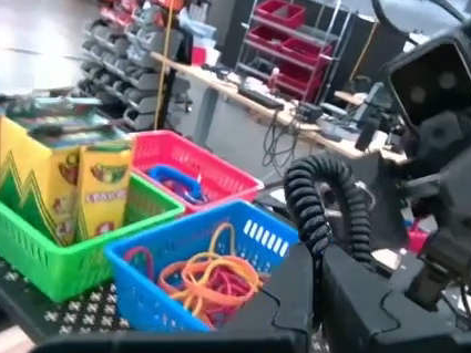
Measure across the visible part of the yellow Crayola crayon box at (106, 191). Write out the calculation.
Real span ≈ 3.2 cm
Opposite edges: (78, 191), (126, 192)
Apparent span = √((126 − 78)² + (192 − 191)²) = 48 px
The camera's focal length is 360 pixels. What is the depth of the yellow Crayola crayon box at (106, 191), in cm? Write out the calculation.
Distance from the camera = focal length × real span / apparent span = 360 × 3.2 / 48 = 24.0 cm
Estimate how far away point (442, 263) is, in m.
0.588
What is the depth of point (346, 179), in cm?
12.9
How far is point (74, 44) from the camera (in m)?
4.659
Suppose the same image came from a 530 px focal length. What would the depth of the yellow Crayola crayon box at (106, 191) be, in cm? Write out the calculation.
Distance from the camera = focal length × real span / apparent span = 530 × 3.2 / 48 = 35.3 cm
